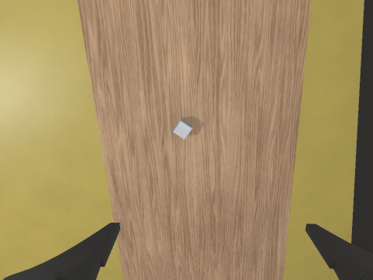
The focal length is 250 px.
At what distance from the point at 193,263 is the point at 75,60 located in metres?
0.408

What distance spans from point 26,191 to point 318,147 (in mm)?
492

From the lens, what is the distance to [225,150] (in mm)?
406

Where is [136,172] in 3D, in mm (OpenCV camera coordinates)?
(-82, 54, 416)

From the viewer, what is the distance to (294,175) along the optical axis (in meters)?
0.423

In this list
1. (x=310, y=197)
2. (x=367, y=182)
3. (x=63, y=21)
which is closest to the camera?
(x=63, y=21)

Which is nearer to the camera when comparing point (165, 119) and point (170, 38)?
point (170, 38)

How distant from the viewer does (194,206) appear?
0.438 m

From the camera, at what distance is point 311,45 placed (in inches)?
14.03

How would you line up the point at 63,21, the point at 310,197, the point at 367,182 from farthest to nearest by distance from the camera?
the point at 367,182
the point at 310,197
the point at 63,21

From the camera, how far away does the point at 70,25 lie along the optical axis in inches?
13.56

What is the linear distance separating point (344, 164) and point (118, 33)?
411 mm

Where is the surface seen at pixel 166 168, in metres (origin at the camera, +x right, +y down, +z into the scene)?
(-0.033, 0.048, 0.415)

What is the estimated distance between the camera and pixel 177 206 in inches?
17.26

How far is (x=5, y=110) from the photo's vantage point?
38.1 centimetres

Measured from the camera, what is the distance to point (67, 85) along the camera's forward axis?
1.214 ft

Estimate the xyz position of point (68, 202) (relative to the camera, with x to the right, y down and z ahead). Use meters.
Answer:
(-0.204, 0.108, 0.433)

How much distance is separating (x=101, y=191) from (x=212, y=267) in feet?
0.842

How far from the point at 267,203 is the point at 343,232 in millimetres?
163

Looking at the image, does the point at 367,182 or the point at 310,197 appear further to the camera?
the point at 367,182

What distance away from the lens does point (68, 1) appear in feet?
1.100

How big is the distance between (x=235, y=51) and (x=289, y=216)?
302 millimetres
